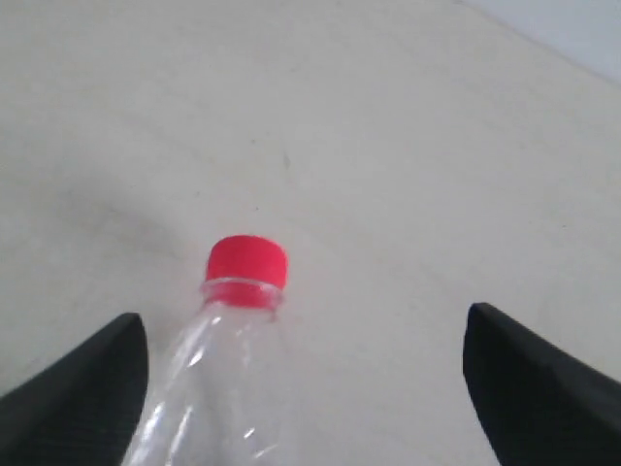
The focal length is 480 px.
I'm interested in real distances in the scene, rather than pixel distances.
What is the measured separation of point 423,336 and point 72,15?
0.270 meters

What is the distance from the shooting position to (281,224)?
249 millimetres

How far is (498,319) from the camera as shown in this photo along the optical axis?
10.7cm

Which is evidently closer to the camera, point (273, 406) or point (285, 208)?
point (273, 406)

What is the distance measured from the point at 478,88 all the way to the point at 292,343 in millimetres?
239

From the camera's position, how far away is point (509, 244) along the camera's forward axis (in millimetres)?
283

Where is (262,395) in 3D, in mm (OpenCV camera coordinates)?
(-20, 78, 204)

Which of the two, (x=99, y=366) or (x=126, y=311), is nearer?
(x=99, y=366)

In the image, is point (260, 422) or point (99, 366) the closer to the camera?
point (99, 366)

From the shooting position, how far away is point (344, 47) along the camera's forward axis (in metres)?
0.336

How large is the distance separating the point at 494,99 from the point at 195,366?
276 millimetres

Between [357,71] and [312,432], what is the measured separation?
227mm

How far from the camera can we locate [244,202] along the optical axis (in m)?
0.249

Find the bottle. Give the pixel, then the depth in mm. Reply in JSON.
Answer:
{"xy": [218, 389], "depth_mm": 201}

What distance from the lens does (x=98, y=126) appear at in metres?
0.250

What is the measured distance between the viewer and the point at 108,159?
24.2 centimetres

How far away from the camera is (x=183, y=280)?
0.220m

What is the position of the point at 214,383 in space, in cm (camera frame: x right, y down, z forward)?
(-3.9, 7.2, 20.1)
